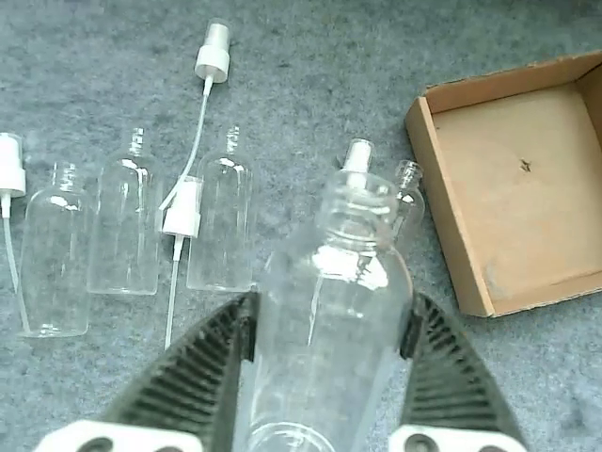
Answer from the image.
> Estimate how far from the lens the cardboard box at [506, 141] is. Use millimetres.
Its depth is about 326 millimetres.
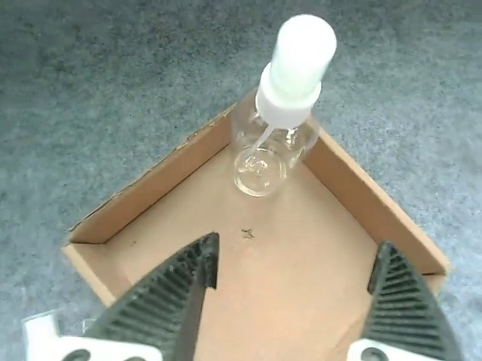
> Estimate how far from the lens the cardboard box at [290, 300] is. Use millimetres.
Its depth is about 219 millimetres.
